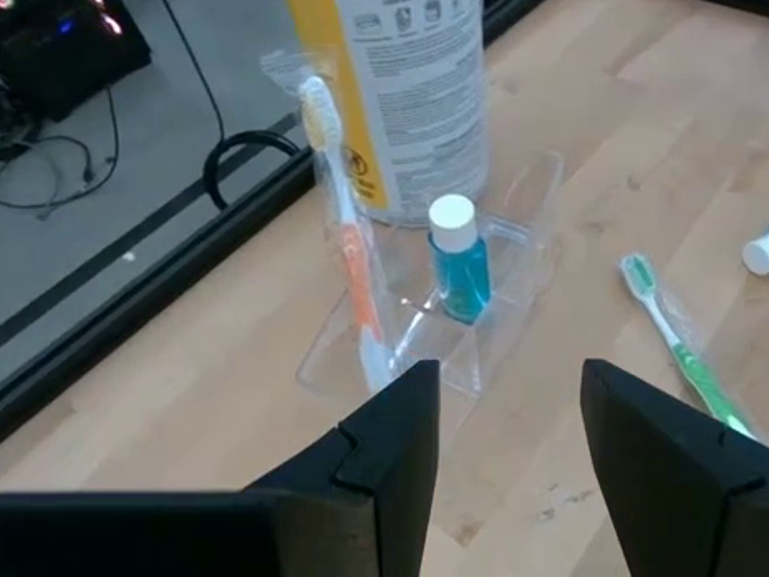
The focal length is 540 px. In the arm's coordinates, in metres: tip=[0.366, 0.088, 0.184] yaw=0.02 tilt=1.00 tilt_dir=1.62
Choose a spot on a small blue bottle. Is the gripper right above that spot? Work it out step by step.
Small blue bottle: at (458, 266)
Where the gripper would land: (496, 559)
Error right in the image ≈ -0.015 m
Error up in the image ≈ 0.129 m
Image right, in the arm's axes = (cos(yaw), sin(yaw)) = (cos(0.02), sin(0.02)) = (1.000, 0.020)
Image up, in the arm's axes = (-sin(yaw), cos(yaw)) = (-0.020, 1.000)
Move = error right × image right + error up × image up = -0.015 × (1.000, 0.020) + 0.129 × (-0.020, 1.000) = (-0.018, 0.129) m
Goal = tip + move = (0.366, 0.088) + (-0.018, 0.129) = (0.348, 0.217) m
Distance to move = √((-0.018)² + 0.129²) = 0.130 m
Lined up (within 0.02 m)? 0.130 ≥ 0.02, so no
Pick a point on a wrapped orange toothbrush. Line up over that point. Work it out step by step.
Wrapped orange toothbrush: at (348, 229)
Where the gripper would land: (496, 559)
Error right in the image ≈ -0.064 m
Error up in the image ≈ 0.117 m
Image right, in the arm's axes = (cos(yaw), sin(yaw)) = (cos(0.02), sin(0.02)) = (1.000, 0.020)
Image up, in the arm's axes = (-sin(yaw), cos(yaw)) = (-0.020, 1.000)
Move = error right × image right + error up × image up = -0.064 × (1.000, 0.020) + 0.117 × (-0.020, 1.000) = (-0.066, 0.116) m
Goal = tip + move = (0.366, 0.088) + (-0.066, 0.116) = (0.300, 0.204) m
Distance to move = √((-0.066)² + 0.116²) = 0.133 m
Lined up before the move (within 0.02 m)? 0.133 ≥ 0.02, so no
